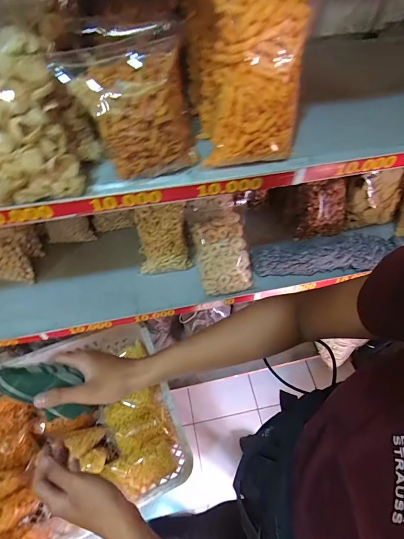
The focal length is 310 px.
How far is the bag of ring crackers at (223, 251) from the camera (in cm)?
70.3
